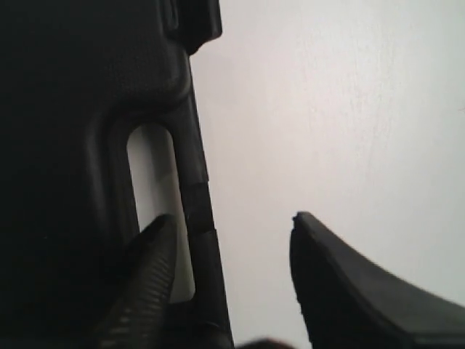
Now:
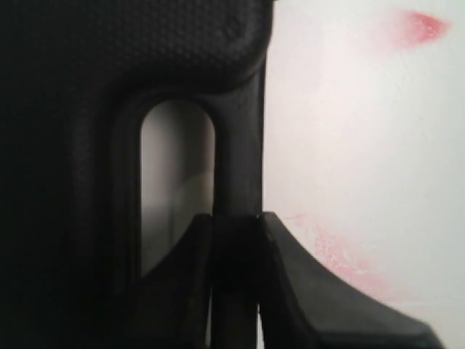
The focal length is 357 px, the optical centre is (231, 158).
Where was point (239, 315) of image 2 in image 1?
on the gripper
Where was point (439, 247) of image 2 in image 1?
out of view
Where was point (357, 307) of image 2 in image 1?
on the gripper
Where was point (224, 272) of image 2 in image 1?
on the gripper
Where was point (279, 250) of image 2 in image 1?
on the gripper
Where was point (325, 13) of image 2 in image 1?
out of view
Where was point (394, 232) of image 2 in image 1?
out of view
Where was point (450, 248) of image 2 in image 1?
out of view
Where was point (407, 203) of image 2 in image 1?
out of view
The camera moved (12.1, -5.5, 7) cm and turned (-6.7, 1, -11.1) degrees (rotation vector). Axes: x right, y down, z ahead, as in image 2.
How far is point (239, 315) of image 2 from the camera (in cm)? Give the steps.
Same point in image 1: it moves with the camera, so can't triangulate
Depth ≈ 10.7 cm
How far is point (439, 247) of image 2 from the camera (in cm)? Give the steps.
Same point in image 1: out of view, so can't triangulate
Depth ≈ 15.1 cm
